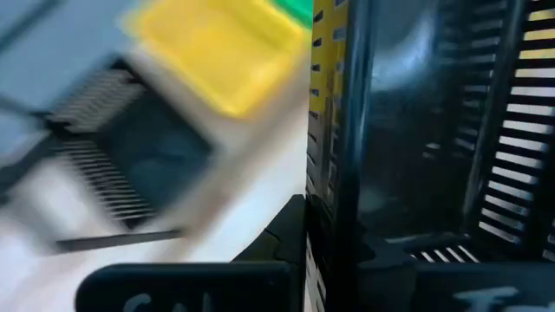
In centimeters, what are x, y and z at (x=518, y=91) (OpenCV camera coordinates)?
(14.5, -4.1, 16.9)

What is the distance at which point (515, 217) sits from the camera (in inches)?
6.81

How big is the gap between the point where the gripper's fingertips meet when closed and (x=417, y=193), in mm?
111

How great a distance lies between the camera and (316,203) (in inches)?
3.60

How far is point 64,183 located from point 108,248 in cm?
10.5

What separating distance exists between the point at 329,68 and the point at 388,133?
10.9 cm

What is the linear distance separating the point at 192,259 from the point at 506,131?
1.046ft

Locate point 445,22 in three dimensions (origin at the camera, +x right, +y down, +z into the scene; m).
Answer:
(0.097, -0.080, 0.163)

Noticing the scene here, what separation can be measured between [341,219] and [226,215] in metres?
0.282

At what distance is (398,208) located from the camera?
187 mm

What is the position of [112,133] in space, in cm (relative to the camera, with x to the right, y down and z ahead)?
(-20.0, -3.1, 33.2)

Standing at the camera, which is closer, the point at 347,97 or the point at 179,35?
the point at 347,97

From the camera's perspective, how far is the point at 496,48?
0.169m

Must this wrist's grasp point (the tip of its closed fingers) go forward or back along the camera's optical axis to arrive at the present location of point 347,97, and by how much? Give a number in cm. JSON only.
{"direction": "back", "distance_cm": 4.1}

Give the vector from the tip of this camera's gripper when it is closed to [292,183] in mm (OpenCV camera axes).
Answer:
(5, 11, 236)

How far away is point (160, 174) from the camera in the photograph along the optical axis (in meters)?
0.325

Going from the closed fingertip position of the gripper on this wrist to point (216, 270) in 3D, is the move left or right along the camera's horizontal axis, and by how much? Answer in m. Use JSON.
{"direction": "left", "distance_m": 0.018}

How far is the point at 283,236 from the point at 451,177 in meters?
0.162

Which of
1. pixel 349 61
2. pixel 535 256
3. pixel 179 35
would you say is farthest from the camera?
pixel 179 35

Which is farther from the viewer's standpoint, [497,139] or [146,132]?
[146,132]

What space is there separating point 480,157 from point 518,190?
0.028 m

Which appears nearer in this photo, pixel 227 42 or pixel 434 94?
pixel 434 94

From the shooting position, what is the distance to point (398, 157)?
0.179 m

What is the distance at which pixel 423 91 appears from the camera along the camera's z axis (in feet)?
0.561

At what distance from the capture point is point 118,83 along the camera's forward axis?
1.155 feet

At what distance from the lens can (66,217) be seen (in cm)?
34.4

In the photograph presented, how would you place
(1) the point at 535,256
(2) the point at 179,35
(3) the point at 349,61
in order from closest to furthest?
(3) the point at 349,61
(1) the point at 535,256
(2) the point at 179,35
